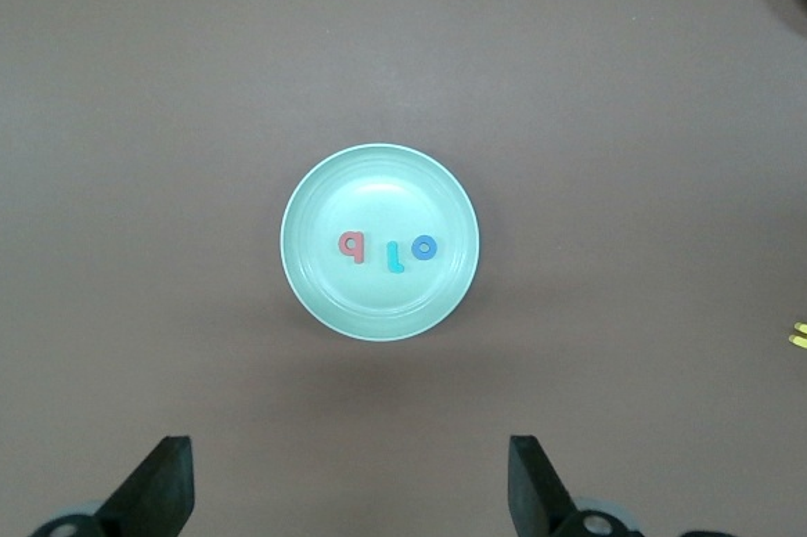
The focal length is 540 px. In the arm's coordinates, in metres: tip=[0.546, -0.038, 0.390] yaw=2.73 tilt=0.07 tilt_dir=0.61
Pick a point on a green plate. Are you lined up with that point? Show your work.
Green plate: at (379, 238)
Spot straight below the gripper: (390, 251)
Gap right in the image ≈ -0.011 m
Gap up in the image ≈ 0.013 m
Image right, in the arm's axes = (cos(yaw), sin(yaw)) = (cos(2.73), sin(2.73)) = (-0.916, 0.400)
Image up, in the arm's axes = (-sin(yaw), cos(yaw)) = (-0.400, -0.916)
Move = gap right · image right + gap up · image up = -0.011 · (-0.916, 0.400) + 0.013 · (-0.400, -0.916) = (0.005, -0.016) m
Goal = tip + move = (0.546, -0.038) + (0.005, -0.016) = (0.551, -0.054) m
Distance to move = √(0.005² + (-0.016)²) = 0.017 m
Lined up (within 0.02 m)? 0.017 < 0.02, so yes
